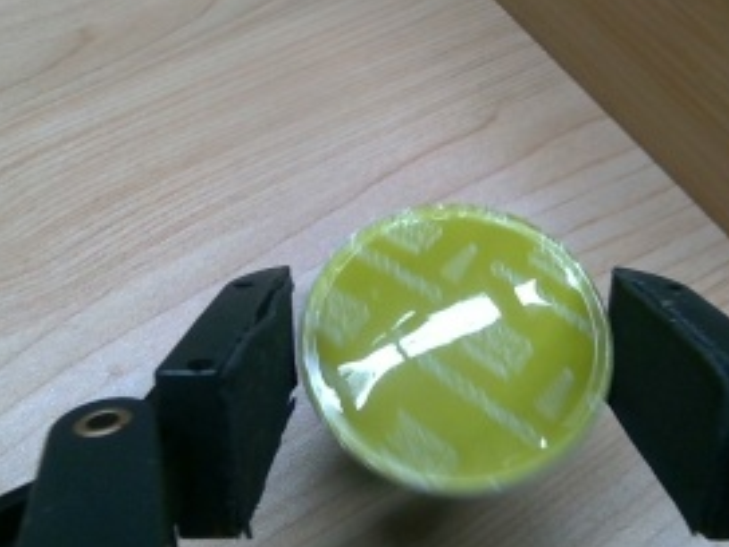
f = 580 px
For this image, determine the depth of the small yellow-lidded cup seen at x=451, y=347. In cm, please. 8.4 cm
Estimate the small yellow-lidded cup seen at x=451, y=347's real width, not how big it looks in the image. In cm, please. 4.4 cm
